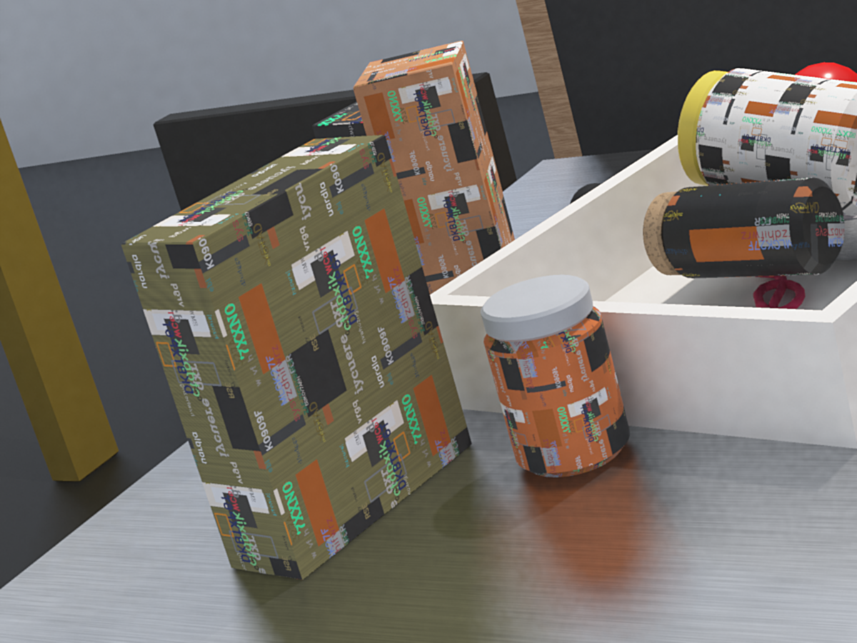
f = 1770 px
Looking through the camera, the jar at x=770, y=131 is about 115 cm away.
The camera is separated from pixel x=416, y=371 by 105 cm.
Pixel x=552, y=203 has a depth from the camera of 152 cm.
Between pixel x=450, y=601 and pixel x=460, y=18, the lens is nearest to pixel x=450, y=601.
